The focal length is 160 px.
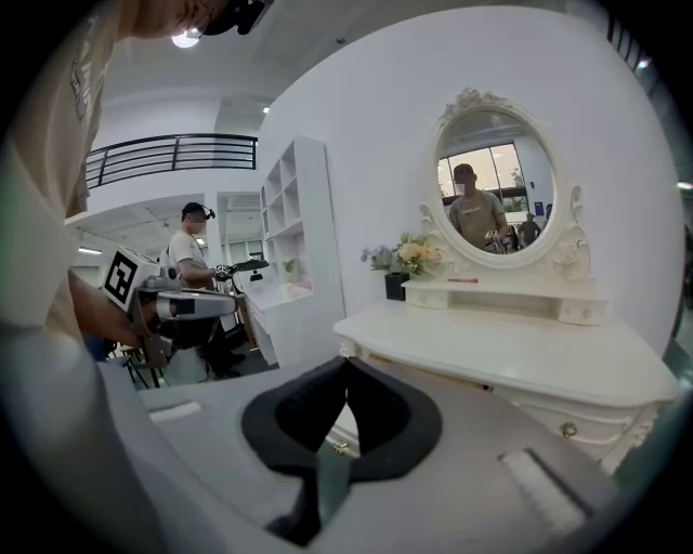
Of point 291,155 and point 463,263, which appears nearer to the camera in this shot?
point 463,263

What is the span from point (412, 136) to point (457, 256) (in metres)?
0.61

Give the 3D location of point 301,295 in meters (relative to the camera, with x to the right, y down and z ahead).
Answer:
(-0.312, 0.141, 1.106)

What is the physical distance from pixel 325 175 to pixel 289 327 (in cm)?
113.7

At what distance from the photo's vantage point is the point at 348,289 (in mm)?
1235

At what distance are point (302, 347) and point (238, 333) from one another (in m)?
1.47

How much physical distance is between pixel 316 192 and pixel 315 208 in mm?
127

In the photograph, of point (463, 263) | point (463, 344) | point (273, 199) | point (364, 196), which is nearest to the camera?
point (463, 344)

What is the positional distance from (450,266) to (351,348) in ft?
1.70

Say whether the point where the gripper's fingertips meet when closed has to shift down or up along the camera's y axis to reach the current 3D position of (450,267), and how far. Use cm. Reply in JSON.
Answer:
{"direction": "up", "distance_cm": 8.6}

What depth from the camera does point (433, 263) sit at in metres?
0.65

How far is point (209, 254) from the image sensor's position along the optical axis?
7.605 ft

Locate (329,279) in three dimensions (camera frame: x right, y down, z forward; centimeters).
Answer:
(-12.6, 3.1, 120.8)

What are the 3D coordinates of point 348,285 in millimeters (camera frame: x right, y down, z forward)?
(10, 72, 1224)

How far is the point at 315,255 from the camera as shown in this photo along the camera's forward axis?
1.12 metres

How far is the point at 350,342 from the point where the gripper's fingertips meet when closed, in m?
0.48

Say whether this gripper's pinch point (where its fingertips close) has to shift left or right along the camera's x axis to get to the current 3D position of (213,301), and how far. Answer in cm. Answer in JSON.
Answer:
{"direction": "left", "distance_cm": 16.0}

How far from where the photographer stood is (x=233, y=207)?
3316 millimetres

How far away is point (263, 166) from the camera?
7.868 ft

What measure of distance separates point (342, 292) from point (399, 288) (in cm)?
62.7

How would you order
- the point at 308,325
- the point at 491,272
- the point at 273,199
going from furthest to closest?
the point at 273,199, the point at 308,325, the point at 491,272

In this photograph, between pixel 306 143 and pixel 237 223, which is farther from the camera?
pixel 237 223

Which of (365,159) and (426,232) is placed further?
(365,159)

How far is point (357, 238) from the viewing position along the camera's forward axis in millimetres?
1043

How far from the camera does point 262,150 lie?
2388 millimetres

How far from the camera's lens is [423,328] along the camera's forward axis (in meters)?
0.47

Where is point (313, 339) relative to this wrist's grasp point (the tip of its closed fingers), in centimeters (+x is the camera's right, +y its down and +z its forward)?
(-23.5, 41.2, 103.2)
